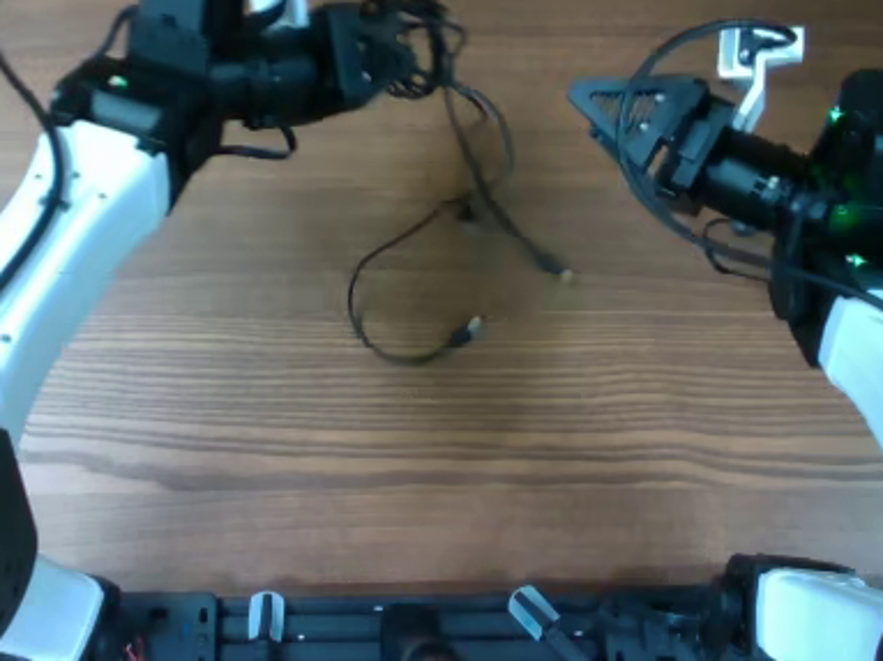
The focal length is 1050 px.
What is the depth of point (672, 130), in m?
0.67
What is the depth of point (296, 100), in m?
0.68
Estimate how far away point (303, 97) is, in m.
0.68
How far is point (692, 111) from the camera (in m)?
0.68
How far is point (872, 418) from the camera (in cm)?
56.0
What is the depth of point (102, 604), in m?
0.69
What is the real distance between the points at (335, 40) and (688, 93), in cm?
22.7
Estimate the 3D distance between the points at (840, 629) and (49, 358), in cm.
44.0
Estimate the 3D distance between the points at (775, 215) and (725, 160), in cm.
4.8
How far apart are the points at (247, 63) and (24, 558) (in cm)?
31.6
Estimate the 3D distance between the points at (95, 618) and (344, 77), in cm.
38.4
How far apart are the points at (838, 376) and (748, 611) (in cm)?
19.0
